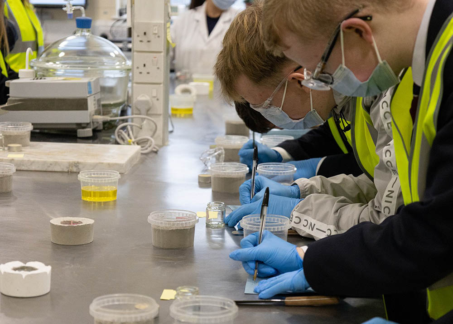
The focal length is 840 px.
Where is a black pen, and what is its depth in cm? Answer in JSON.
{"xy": [262, 223], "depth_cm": 140.1}
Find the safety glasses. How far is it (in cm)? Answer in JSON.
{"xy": [318, 72], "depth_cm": 125.6}
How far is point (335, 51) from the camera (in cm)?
122.0
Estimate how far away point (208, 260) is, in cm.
144.4
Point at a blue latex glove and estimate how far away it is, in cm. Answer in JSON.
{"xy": [256, 208], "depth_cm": 163.9}
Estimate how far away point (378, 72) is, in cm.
123.0
